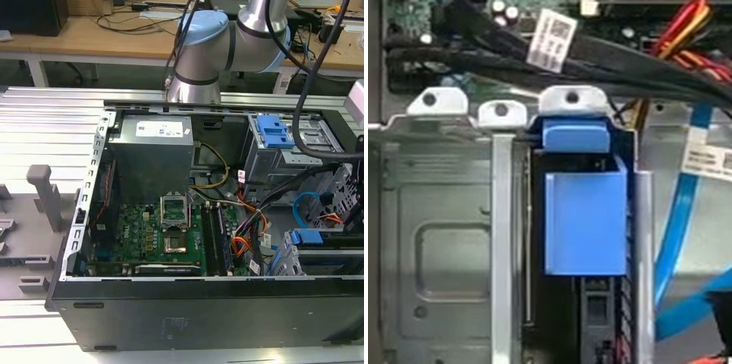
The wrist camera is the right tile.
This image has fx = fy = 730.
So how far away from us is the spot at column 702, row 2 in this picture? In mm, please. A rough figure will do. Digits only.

265

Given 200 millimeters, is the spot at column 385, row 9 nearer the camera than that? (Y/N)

N.

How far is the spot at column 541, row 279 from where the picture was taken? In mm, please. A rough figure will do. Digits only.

190

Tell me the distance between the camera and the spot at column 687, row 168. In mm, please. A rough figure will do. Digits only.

288

